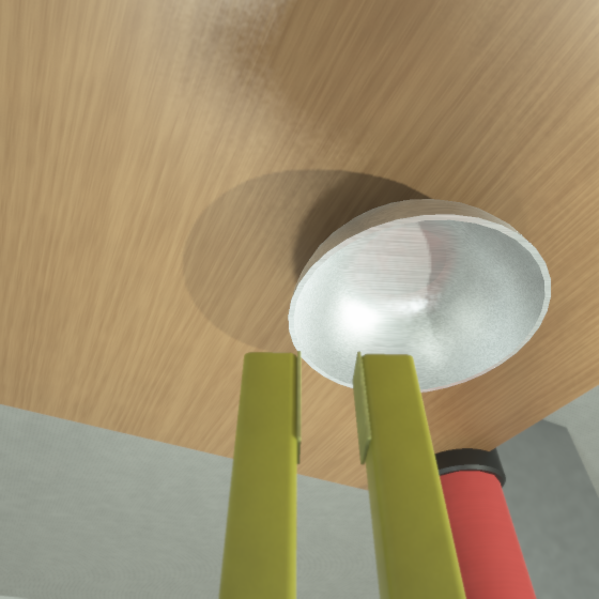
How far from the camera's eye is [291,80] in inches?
8.65

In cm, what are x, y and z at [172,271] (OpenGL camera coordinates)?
(-8.1, 1.8, -30.2)

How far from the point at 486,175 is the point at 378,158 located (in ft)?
0.198

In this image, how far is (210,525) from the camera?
2.572m

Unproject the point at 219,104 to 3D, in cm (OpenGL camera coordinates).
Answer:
(-3.8, 9.4, -22.7)

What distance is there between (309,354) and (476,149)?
5.70 inches

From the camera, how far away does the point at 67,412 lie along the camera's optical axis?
0.417 metres

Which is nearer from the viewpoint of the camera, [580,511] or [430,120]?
[430,120]

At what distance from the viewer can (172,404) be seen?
40.9cm

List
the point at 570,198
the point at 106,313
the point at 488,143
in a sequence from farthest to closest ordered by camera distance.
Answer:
the point at 106,313, the point at 570,198, the point at 488,143

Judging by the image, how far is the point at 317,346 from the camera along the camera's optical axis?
291 millimetres

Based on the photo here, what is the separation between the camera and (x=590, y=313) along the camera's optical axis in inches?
12.99

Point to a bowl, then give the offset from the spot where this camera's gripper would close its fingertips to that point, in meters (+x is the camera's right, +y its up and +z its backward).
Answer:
[419, 292], offset (0.071, 0.022, -0.183)

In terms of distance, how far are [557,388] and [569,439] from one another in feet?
5.584

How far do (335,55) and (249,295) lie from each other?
0.519ft

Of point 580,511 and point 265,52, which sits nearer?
point 265,52

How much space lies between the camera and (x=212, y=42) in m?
0.208

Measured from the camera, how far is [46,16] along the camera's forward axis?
0.201 m
